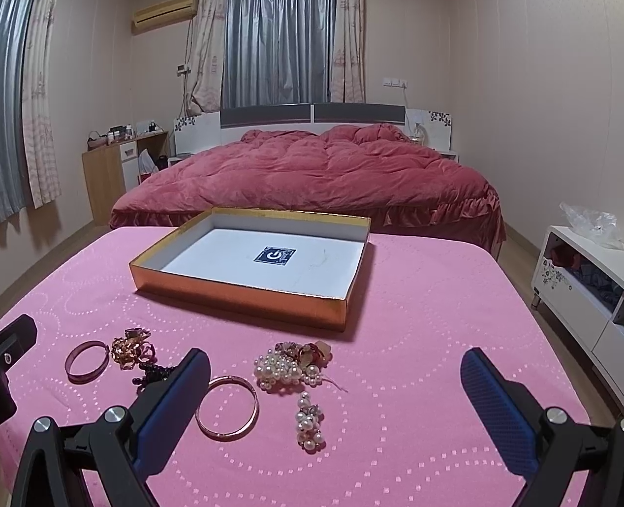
Q: Of the two, the surface at 198,424 and the surface at 101,201, which one is farther back?
A: The surface at 101,201
Q: Compute the depth of the spot at 309,424 in camera coordinates.
A: Approx. 16.7 cm
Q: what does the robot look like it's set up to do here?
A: Probably putting jewelry into the box
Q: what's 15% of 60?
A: It's 9
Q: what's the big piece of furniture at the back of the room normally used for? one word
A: Sleeping
Q: Give me the depth of the surface at 575,403.
A: Approx. 15.0 cm
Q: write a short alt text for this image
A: A robot gripper over a pink-covered table in a bedroom, with small accessories and an open box.
